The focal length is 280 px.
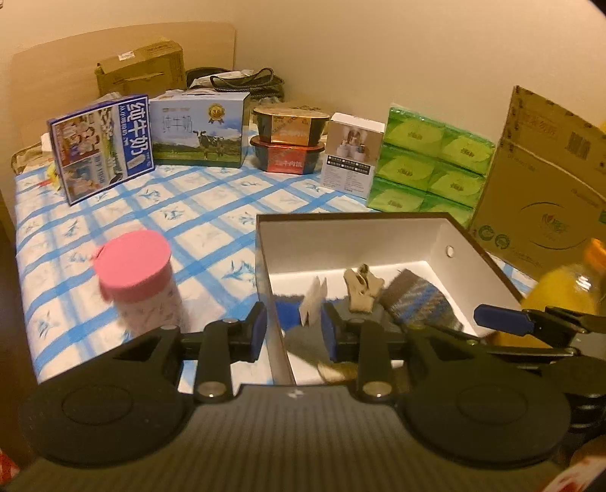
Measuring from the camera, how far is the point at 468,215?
0.596m

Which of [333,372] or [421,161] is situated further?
[421,161]

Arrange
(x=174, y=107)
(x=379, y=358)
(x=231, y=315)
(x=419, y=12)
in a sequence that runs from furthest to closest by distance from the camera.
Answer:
1. (x=419, y=12)
2. (x=174, y=107)
3. (x=231, y=315)
4. (x=379, y=358)

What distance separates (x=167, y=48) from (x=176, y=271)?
1.224 meters

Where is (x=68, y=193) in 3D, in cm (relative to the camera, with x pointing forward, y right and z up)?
(52.7, -56.6, 11.6)

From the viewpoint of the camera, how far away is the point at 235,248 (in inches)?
19.61

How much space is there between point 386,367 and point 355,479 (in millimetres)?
37

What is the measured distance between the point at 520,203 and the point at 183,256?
2.342 feet

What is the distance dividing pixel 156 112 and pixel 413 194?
0.715 m

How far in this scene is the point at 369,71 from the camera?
42.44 inches

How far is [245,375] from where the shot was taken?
314 mm

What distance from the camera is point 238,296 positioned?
0.413 meters

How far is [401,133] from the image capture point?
1.867 ft

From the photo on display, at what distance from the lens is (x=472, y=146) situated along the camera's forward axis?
0.523 meters

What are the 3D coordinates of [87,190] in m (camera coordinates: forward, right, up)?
(0.572, -0.534, 0.128)

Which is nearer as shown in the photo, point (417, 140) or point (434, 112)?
point (417, 140)

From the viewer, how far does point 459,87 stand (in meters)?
0.855

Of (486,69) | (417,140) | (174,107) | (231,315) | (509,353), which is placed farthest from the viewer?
(486,69)

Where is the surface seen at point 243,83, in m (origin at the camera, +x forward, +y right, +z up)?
(1.274, -0.270, 0.806)

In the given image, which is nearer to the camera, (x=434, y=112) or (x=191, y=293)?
(x=191, y=293)

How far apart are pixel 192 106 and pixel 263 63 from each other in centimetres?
102.5

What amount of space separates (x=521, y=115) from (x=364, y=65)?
34.34 inches

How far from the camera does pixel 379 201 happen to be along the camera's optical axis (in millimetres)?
664
